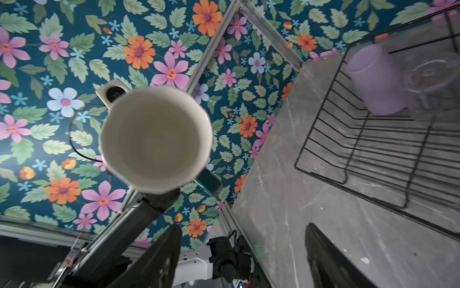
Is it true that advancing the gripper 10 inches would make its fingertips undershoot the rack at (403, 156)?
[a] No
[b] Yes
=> [a] No
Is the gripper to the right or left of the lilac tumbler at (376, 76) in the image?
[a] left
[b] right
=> [a] left
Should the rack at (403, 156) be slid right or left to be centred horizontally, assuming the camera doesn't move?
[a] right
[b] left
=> [b] left
